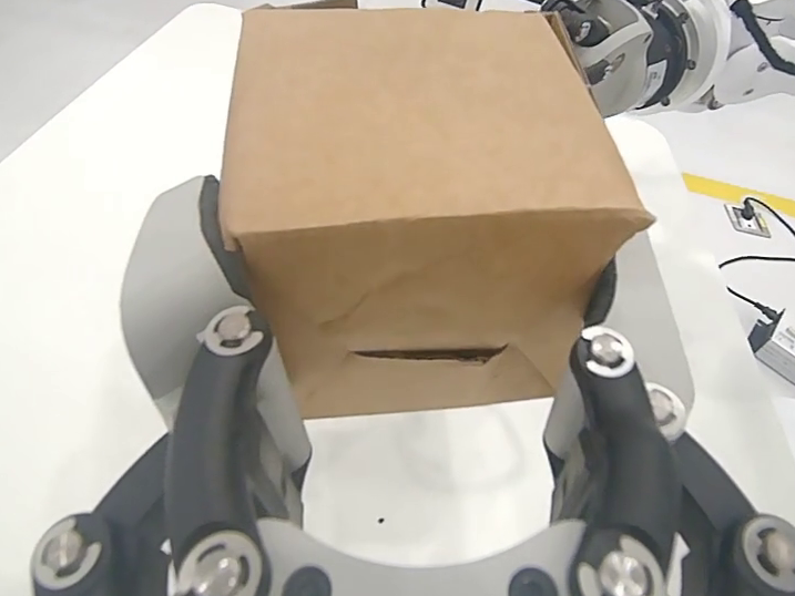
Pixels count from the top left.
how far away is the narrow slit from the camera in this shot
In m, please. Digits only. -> 0.124
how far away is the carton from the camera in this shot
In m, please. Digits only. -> 0.103
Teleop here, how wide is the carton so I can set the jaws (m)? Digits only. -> 0.078
